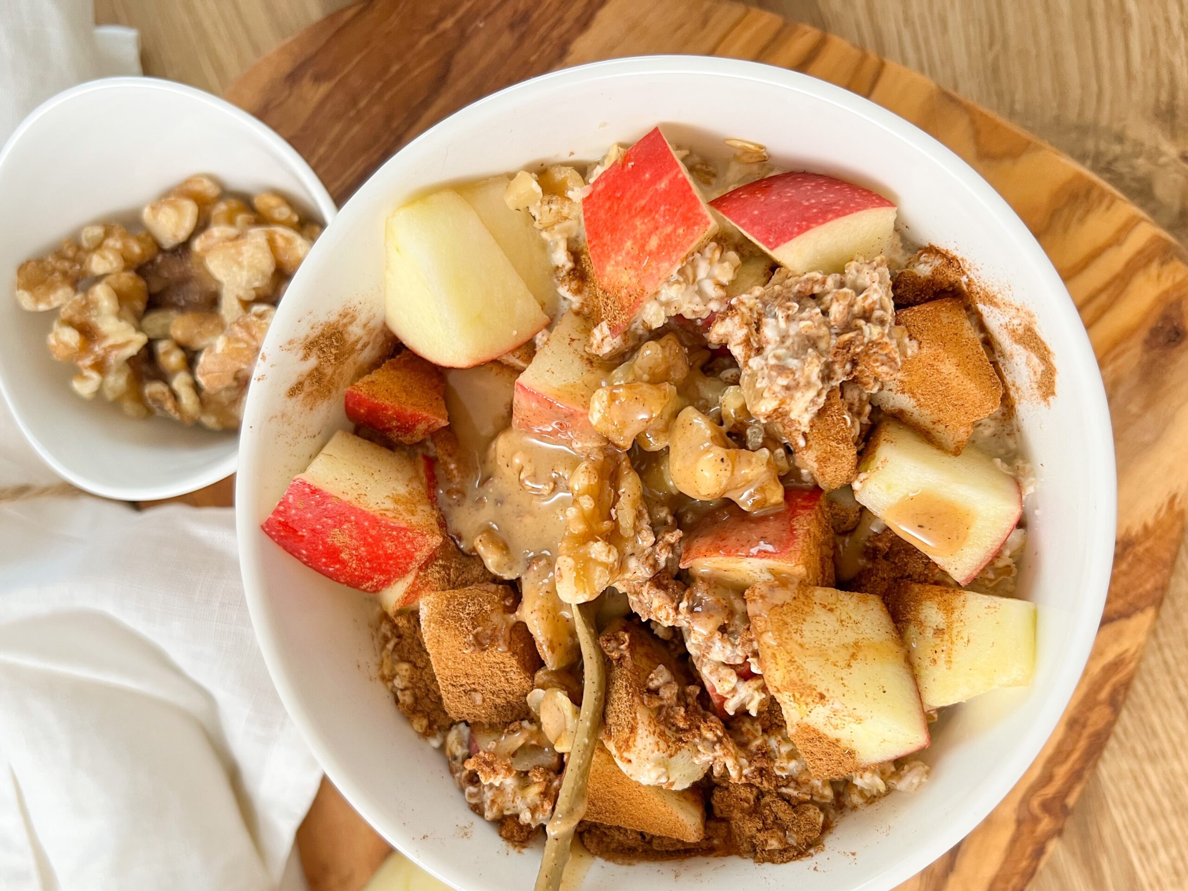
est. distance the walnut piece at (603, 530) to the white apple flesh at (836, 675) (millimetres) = 48
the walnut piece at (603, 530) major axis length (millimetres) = 26
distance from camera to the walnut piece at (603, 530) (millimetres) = 236
